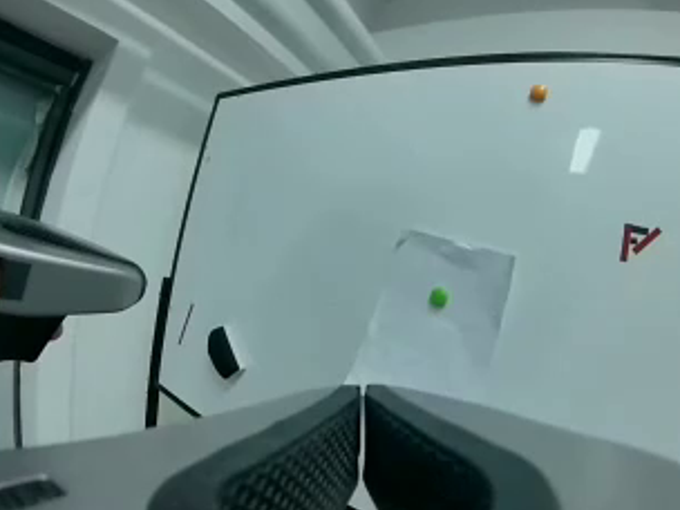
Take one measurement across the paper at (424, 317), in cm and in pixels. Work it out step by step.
Real span ≈ 20.5 cm
Edges: (377, 305), (497, 336)
Span in the image = sqrt((497 - 377)^2 + (336 - 305)^2) = 124 px
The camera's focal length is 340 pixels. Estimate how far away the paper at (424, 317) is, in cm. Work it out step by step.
Distance = focal length * real span / span in the image = 340 * 20.5 / 124 = 56.2 cm
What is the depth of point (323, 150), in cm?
72.4
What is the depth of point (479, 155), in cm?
56.5
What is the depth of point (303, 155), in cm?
74.9
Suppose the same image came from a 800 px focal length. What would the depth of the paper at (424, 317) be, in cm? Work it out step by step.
Distance = focal length * real span / span in the image = 800 * 20.5 / 124 = 132.3 cm
